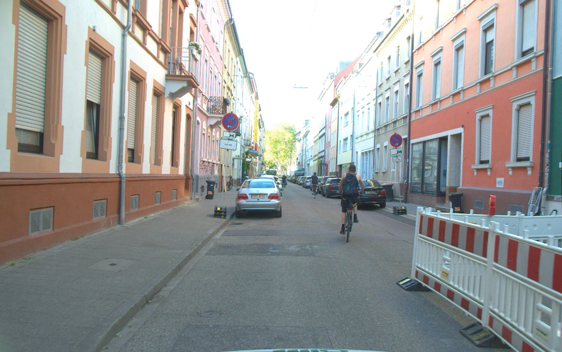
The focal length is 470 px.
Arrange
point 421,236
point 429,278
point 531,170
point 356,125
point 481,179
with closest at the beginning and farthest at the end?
point 429,278 < point 421,236 < point 531,170 < point 481,179 < point 356,125

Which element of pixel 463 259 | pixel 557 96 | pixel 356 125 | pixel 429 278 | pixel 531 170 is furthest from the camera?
pixel 356 125

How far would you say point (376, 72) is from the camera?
39.5 meters

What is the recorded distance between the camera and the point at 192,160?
855 inches

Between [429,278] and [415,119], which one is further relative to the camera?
[415,119]

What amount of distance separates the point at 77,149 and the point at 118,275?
11.8 ft

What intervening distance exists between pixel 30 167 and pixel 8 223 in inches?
40.6

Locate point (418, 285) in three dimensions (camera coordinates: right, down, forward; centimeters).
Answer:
(183, 147, 650)

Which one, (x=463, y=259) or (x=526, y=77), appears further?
(x=526, y=77)

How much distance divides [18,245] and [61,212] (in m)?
1.48

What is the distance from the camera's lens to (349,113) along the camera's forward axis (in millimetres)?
51246

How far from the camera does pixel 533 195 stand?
1436 cm

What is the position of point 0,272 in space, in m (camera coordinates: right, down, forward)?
(-3.79, 1.25, 6.27)

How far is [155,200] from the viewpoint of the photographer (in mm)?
15030

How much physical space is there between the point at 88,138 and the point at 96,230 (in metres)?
2.03

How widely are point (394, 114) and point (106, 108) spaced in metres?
24.7

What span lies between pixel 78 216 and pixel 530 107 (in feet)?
45.2

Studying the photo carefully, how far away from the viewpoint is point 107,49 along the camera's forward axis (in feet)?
34.5

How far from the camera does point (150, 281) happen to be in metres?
6.27

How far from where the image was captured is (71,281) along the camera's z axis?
19.4 ft

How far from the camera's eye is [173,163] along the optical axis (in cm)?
1870

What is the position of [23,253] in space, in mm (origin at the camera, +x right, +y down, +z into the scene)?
(-3906, 1132, 7037)

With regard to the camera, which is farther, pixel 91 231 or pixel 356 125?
pixel 356 125
